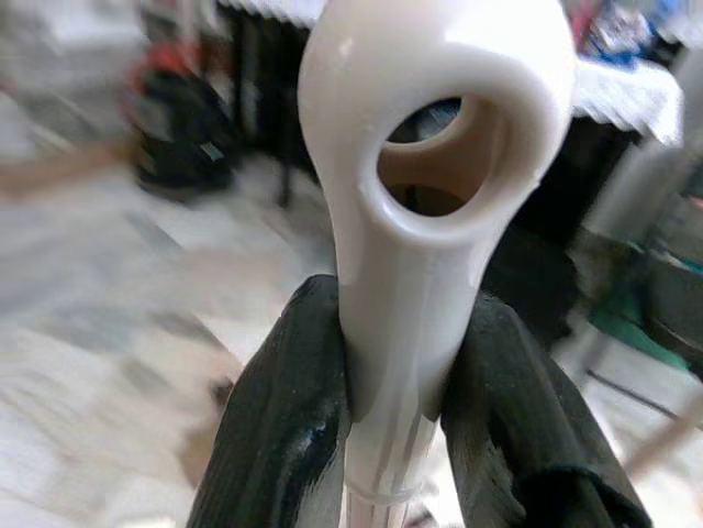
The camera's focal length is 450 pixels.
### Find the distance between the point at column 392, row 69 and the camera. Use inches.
~2.1 inches

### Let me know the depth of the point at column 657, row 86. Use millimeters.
~1059 millimeters

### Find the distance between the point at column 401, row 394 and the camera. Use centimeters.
~7.5 centimeters

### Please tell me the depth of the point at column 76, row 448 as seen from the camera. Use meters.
~0.858 meters

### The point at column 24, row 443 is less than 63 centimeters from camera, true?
no

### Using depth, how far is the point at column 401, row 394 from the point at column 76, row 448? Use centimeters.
~100.8 centimeters

